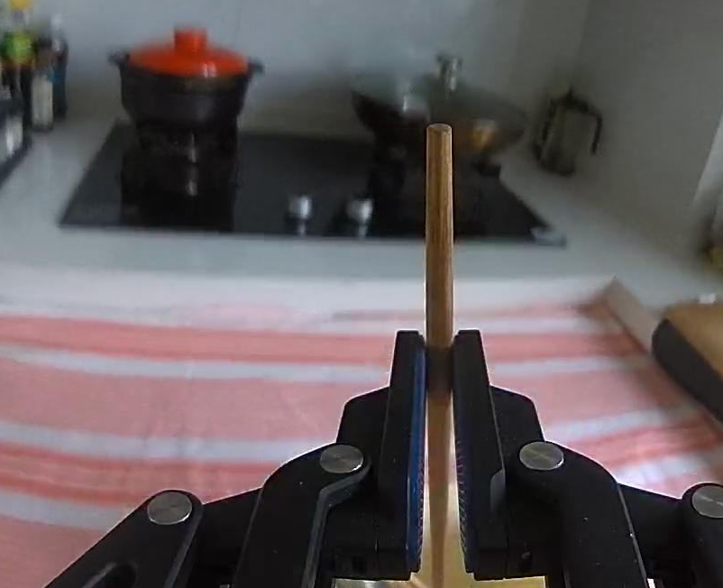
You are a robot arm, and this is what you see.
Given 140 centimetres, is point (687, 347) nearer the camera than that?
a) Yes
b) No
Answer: a)
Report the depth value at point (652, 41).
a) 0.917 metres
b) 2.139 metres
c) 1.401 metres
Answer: a)
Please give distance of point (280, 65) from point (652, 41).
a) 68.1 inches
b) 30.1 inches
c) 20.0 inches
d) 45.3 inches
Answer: b)
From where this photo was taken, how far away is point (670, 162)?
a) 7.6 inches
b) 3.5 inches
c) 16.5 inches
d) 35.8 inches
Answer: d)
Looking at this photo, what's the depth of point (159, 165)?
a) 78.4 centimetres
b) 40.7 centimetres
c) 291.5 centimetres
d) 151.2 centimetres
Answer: a)
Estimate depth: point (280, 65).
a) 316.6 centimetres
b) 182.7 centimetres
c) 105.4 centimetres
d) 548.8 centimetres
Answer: c)
